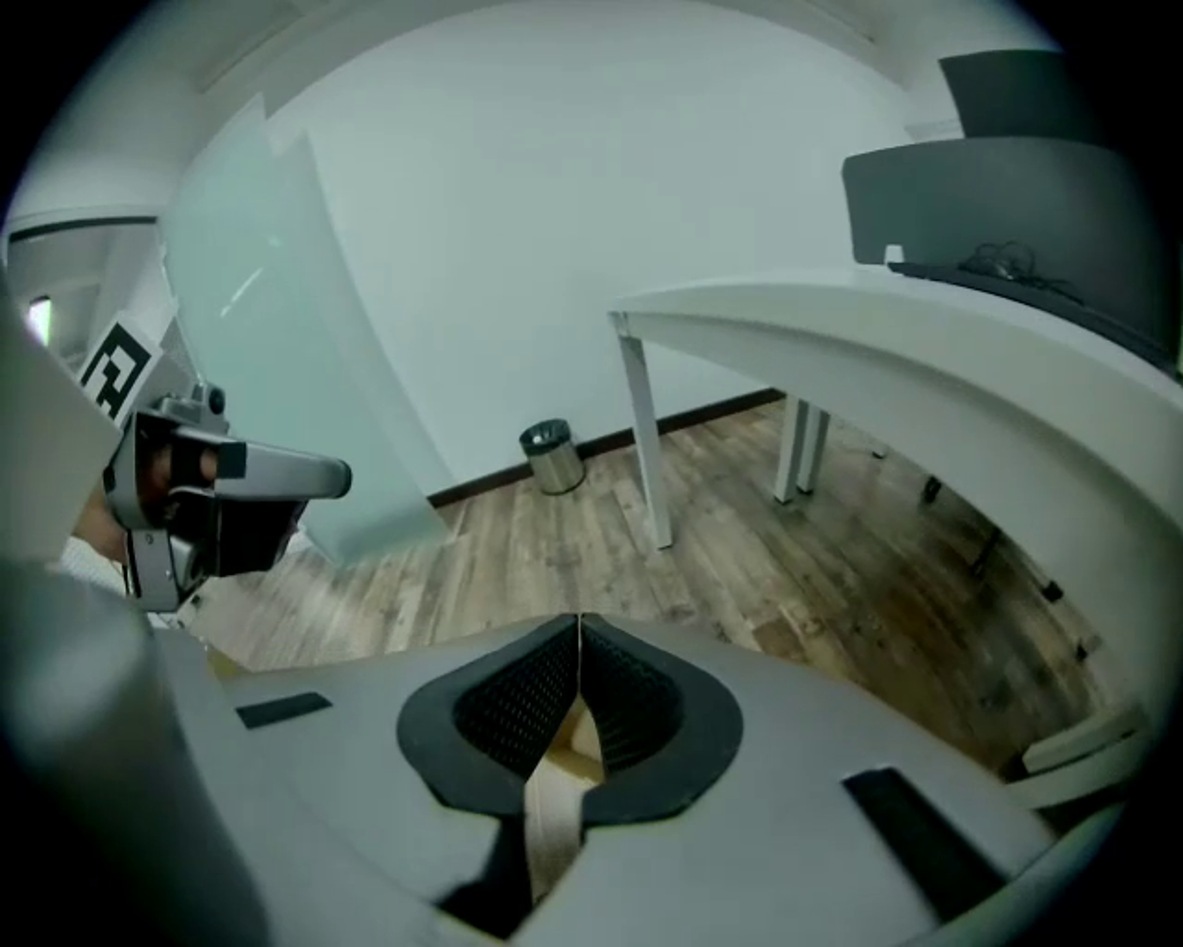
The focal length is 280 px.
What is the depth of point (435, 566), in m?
1.13
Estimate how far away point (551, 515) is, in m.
1.22
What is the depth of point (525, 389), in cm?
127.8
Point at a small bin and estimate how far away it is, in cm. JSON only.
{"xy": [557, 465], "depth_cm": 124.3}
